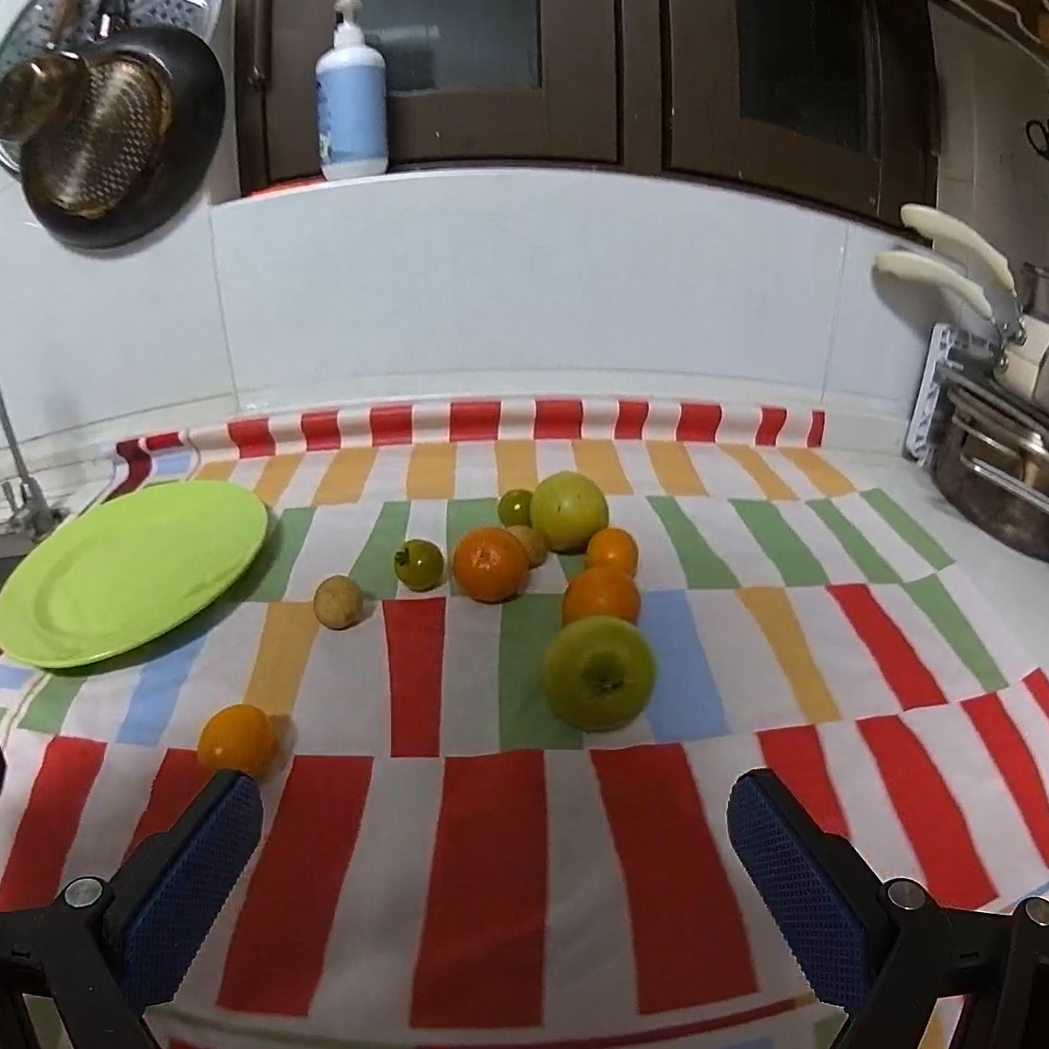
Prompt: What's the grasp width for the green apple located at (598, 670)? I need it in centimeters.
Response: 4.7

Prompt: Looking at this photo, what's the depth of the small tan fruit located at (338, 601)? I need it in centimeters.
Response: 29.2

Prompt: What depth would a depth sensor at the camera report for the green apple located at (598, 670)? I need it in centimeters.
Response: 22.7

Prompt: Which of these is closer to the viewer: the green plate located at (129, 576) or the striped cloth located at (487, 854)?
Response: striped cloth

